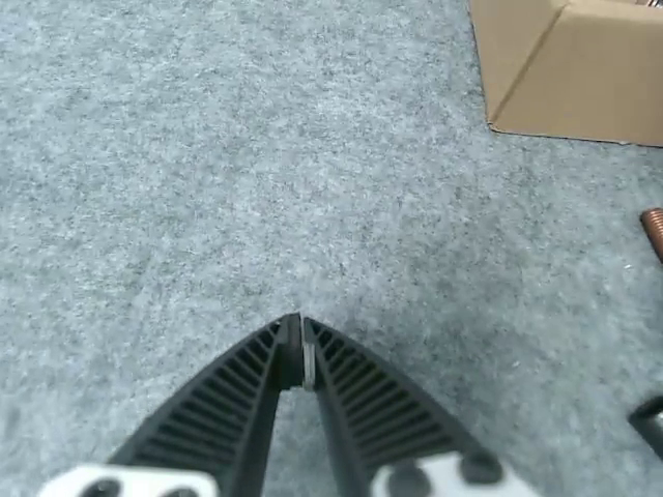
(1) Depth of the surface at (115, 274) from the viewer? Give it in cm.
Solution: 17.5
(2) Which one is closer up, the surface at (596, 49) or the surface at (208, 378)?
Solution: surface at (208, 378)
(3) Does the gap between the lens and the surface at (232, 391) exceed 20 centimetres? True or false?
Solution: False
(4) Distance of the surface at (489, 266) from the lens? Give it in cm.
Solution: 19.3
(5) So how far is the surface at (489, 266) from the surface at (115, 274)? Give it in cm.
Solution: 14.7
